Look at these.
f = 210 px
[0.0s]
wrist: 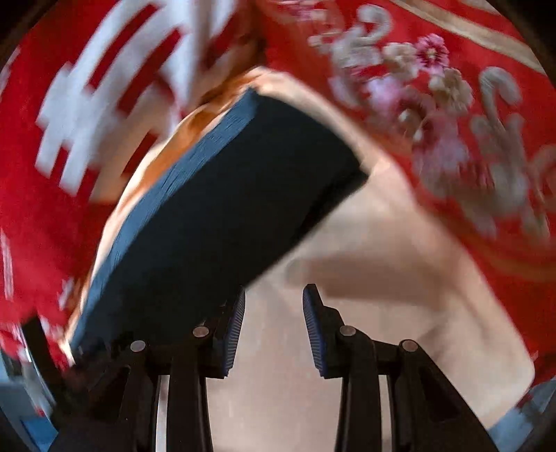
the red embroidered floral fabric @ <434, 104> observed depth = 5 cm
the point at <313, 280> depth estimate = 14 cm
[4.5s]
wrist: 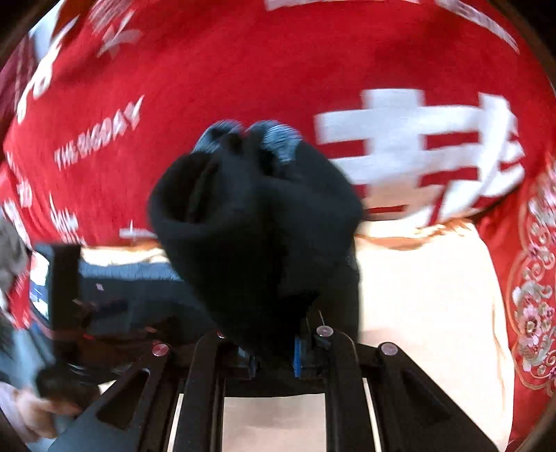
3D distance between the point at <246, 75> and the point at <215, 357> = 25 cm
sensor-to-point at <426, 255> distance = 26 cm
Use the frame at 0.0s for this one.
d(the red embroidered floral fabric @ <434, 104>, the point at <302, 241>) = 12 cm
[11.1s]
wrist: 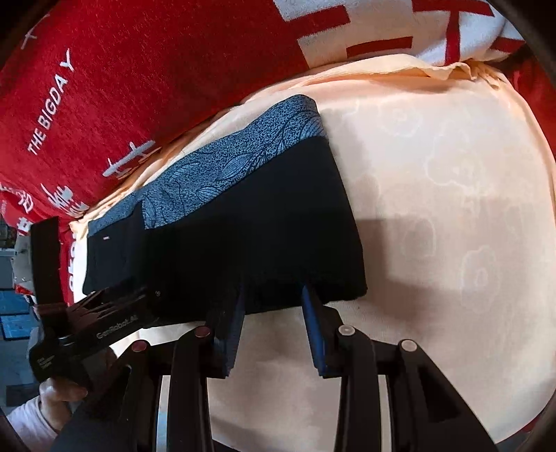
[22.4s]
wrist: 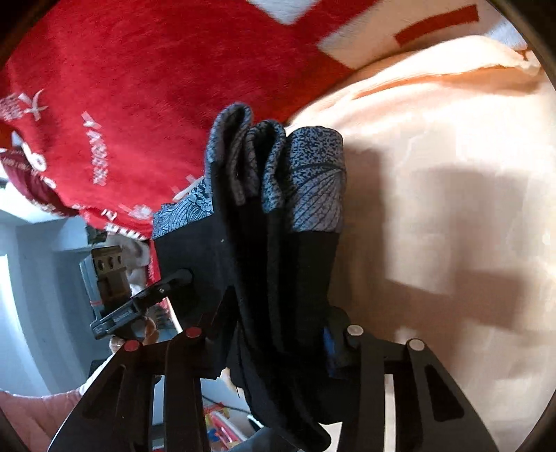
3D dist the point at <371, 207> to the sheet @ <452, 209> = 6 cm
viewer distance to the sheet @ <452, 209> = 10 cm
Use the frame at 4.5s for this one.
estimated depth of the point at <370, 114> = 19 cm
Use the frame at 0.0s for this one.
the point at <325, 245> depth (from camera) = 14 cm
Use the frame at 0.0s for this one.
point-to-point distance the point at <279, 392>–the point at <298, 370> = 3 cm
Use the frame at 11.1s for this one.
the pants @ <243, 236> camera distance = 17 cm
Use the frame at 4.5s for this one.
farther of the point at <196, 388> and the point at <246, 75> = the point at <246, 75>
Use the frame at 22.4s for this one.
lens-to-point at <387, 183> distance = 13 cm
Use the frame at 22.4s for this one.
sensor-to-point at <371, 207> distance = 14 cm
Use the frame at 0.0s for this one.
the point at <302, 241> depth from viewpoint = 15 cm
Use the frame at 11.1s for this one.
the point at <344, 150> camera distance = 17 cm
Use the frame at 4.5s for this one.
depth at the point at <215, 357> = 7 cm
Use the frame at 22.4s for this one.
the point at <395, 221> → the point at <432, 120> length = 8 cm
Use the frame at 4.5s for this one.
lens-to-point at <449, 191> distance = 22 cm
